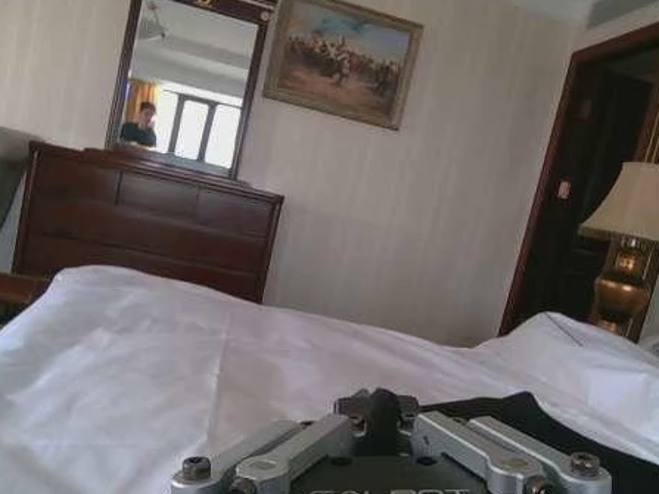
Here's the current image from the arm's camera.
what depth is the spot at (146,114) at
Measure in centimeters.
310.7 centimeters
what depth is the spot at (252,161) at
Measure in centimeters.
327.5 centimeters
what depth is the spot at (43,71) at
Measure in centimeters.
303.2 centimeters
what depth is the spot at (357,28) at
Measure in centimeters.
327.8 centimeters
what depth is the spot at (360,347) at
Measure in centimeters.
115.2 centimeters
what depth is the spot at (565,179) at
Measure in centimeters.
346.6 centimeters
